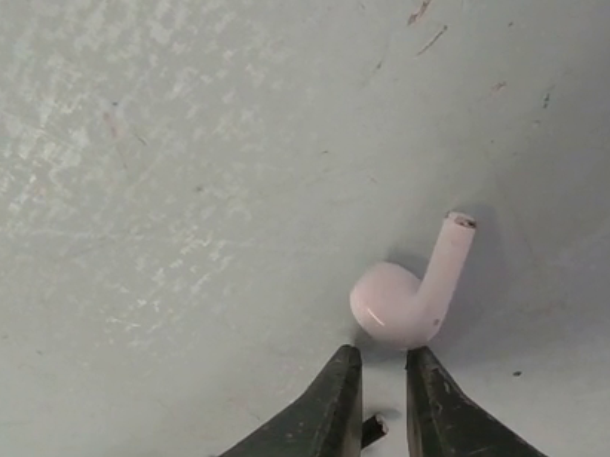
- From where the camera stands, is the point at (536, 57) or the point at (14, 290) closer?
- The point at (536, 57)
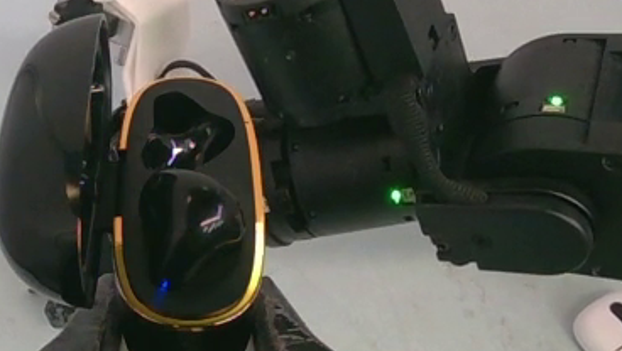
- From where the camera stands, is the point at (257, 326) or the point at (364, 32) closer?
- The point at (257, 326)
